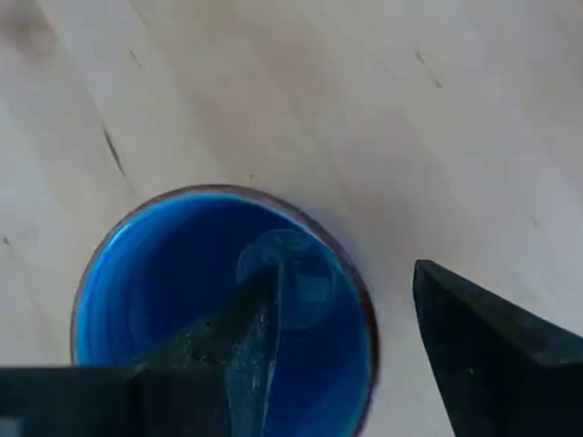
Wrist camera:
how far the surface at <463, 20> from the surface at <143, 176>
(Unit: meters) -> It comes to 0.182 meters.
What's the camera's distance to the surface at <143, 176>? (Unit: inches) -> I'd say 8.7 inches.
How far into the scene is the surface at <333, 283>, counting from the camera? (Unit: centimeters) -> The surface at <333, 283> sits about 19.0 centimeters away.
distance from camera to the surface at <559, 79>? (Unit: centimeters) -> Roughly 17.8 centimeters.
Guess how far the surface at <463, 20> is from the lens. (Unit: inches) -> Maybe 7.3 inches.
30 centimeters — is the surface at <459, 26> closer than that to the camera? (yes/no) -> Yes.
